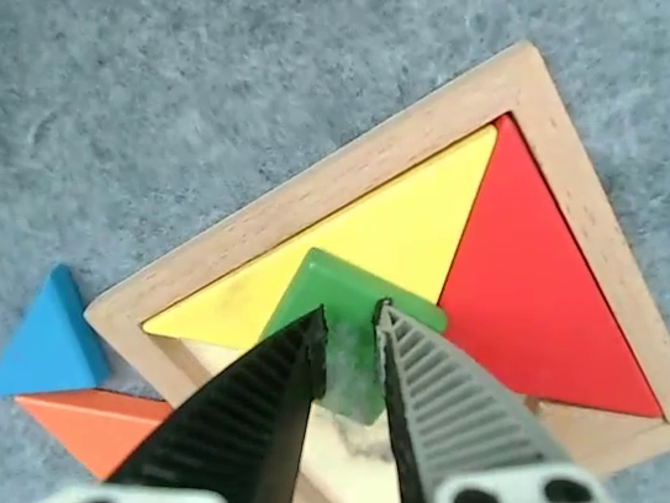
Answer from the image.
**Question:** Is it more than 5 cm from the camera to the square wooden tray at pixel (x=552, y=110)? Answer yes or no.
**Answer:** yes

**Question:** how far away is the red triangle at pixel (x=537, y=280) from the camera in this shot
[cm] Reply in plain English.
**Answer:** The camera is separated from the red triangle at pixel (x=537, y=280) by 12.9 cm.

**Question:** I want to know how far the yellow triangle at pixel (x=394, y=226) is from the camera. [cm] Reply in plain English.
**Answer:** The range from the camera to the yellow triangle at pixel (x=394, y=226) is 12.4 cm.

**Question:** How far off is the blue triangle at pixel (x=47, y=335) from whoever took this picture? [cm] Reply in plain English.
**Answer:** In this image, the depth of the blue triangle at pixel (x=47, y=335) is roughly 14.4 cm.

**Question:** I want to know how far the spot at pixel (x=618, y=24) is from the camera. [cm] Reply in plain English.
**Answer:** The estimated depth of the spot at pixel (x=618, y=24) from the camera is 11.2 cm.

